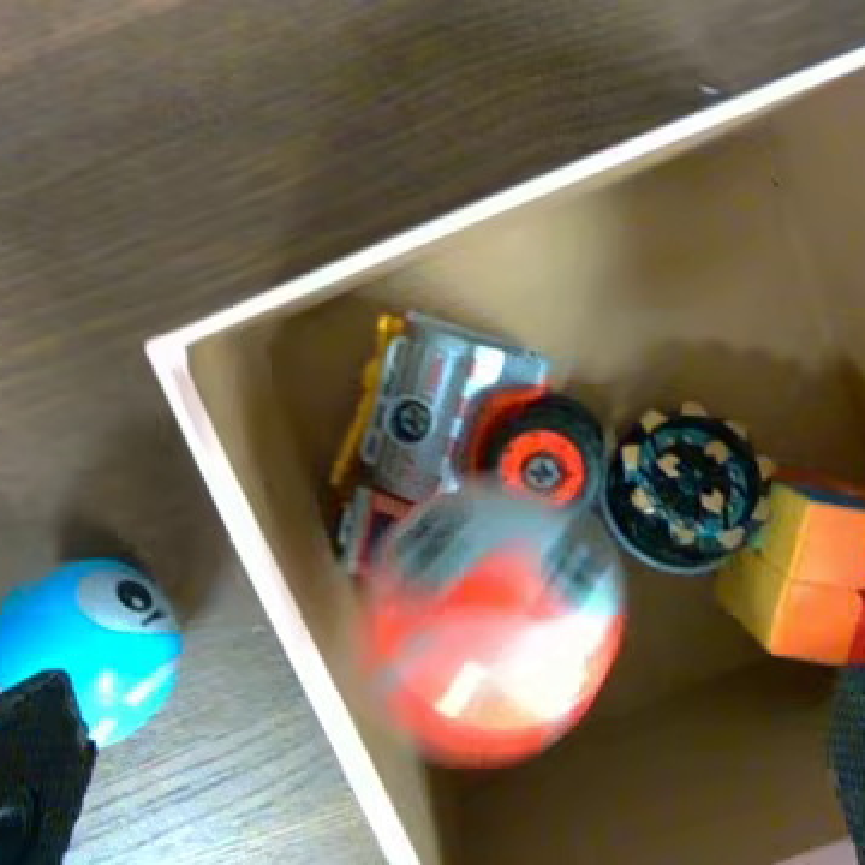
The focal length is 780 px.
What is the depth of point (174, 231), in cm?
26.3
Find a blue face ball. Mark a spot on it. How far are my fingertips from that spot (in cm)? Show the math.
Where the fingertips would meet: pixel (459, 710), depth ≈ 9.5 cm
Blue face ball: pixel (87, 623), depth ≈ 23.3 cm
Forward = object depth - fingertip depth = 23.3 - 9.5 = 13.8 cm
Right of the fingertips ≈ -11.3 cm
Down from the fingertips ≈ 2.3 cm
Distance = √(forward² + right² + down²) = √(13.8² + (-11.3)² + 2.3²) = 18.0 cm
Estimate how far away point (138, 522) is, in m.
0.279
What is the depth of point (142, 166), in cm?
25.9
